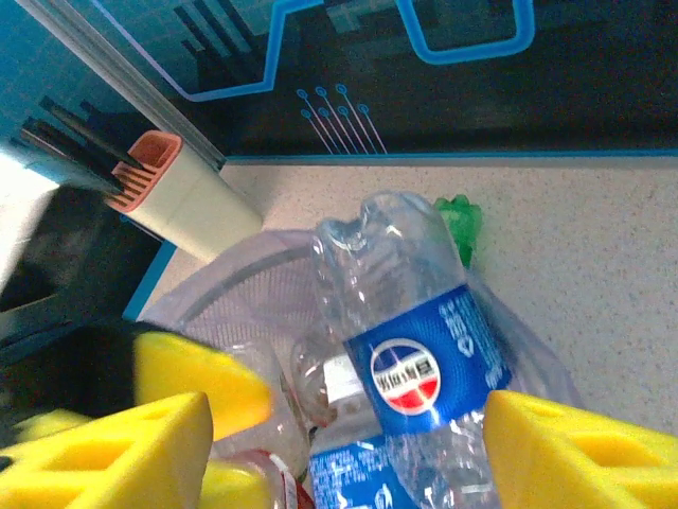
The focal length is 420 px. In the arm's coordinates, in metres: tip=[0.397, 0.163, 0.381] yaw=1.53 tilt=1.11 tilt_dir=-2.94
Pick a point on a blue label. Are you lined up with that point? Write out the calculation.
Blue label: at (429, 365)
Going straight down, the gripper lands at: (441, 460)
Offset right in the picture: about 0.007 m, ignoring height (the point only appears left of the landing spot because of the viewpoint)
Offset up in the picture: about 0.026 m
Picture right, in the arm's axes = (cos(yaw), sin(yaw)) = (cos(1.53), sin(1.53)) = (0.041, 0.999)
Picture up, in the arm's axes = (-sin(yaw), cos(yaw)) = (-0.999, 0.041)
Move = offset right * picture right + offset up * picture up = 0.007 * (0.041, 0.999) + 0.026 * (-0.999, 0.041) = (-0.026, 0.008) m
New position = tip + move = (0.397, 0.163) + (-0.026, 0.008) = (0.371, 0.171) m
Distance to move = sqrt((-0.026)^2 + 0.008^2) = 0.027 m
Lined up (within 0.02 m)? 0.027 >= 0.02, so no
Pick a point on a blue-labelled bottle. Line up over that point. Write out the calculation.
Blue-labelled bottle: at (427, 326)
Going straight down, the gripper lands at: (441, 460)
Offset right in the picture: about 0.008 m, ignoring height (the point only appears left of the landing spot because of the viewpoint)
Offset up in the picture: about 0.039 m
Picture right, in the arm's axes = (cos(yaw), sin(yaw)) = (cos(1.53), sin(1.53)) = (0.041, 0.999)
Picture up, in the arm's axes = (-sin(yaw), cos(yaw)) = (-0.999, 0.041)
Move = offset right * picture right + offset up * picture up = 0.008 * (0.041, 0.999) + 0.039 * (-0.999, 0.041) = (-0.039, 0.010) m
New position = tip + move = (0.397, 0.163) + (-0.039, 0.010) = (0.358, 0.173) m
Distance to move = sqrt((-0.039)^2 + 0.010^2) = 0.040 m
Lined up before the move (within 0.02 m)? 0.040 >= 0.02, so no
